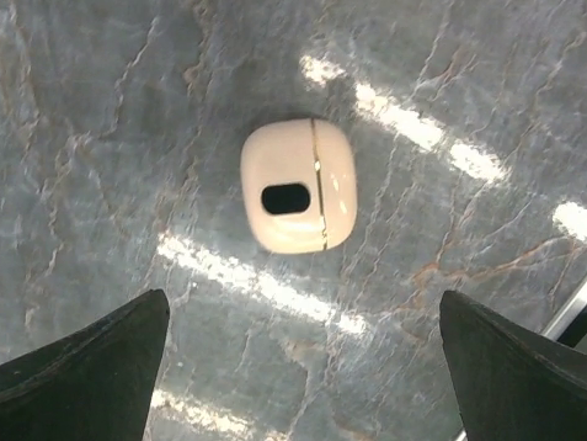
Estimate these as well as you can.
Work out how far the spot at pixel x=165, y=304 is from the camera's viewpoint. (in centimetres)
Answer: Approximately 15.1 centimetres.
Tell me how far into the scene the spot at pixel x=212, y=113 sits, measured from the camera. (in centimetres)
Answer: The depth is 19.6 centimetres.
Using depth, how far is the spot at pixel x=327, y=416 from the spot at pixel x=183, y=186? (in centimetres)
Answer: Around 14.2 centimetres.
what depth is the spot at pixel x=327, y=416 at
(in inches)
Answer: Around 9.9 inches.
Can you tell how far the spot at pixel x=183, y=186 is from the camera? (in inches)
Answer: About 8.1 inches.
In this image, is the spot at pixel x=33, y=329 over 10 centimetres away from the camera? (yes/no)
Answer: yes
